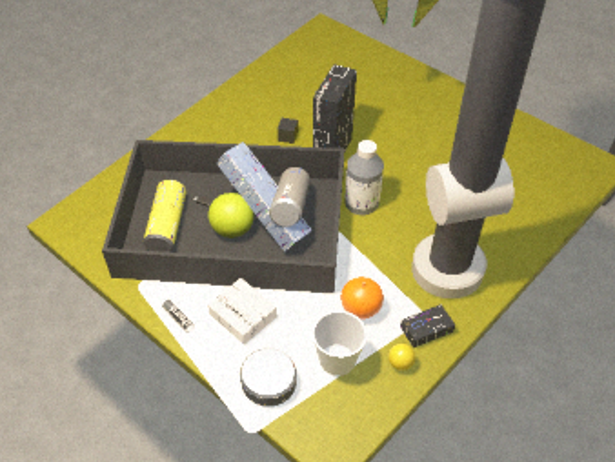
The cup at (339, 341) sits 1.2 meters from the camera.
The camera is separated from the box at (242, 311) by 1.2 meters.
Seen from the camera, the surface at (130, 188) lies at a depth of 1.3 meters.
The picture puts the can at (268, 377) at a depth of 1.1 meters.
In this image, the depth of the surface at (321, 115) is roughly 1.3 meters.
